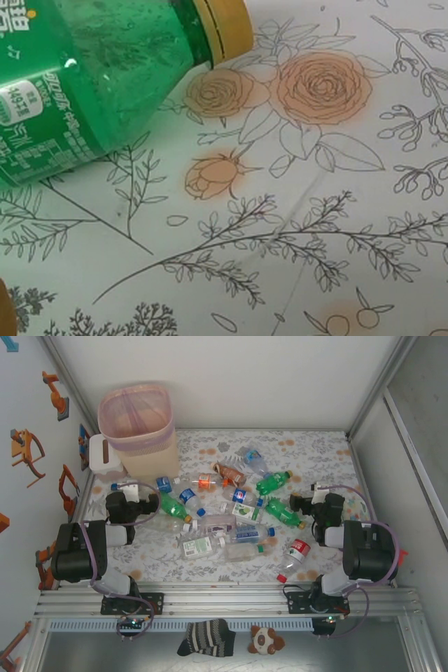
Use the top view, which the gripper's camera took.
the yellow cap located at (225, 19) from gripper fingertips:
0.12 meters
